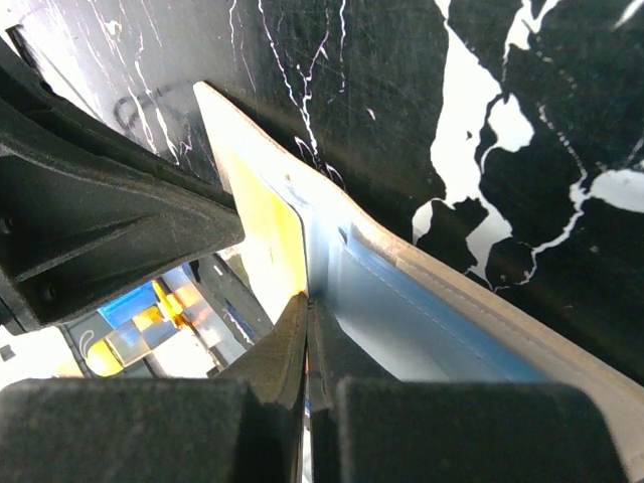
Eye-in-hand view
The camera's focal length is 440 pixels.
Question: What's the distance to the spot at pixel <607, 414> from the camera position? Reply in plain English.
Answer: The spot at pixel <607, 414> sits about 0.075 m away.

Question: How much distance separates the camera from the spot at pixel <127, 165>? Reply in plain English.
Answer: 0.153 m.

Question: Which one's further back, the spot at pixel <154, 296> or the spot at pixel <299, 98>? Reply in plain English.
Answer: The spot at pixel <154, 296>, I'd say.

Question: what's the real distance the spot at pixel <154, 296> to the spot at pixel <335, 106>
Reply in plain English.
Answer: It's about 0.775 m.

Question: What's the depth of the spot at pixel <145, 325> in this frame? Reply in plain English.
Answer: I'd say 0.785 m.

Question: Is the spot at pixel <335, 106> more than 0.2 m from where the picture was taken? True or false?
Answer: False.

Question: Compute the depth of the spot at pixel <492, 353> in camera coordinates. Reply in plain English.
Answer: About 0.089 m.

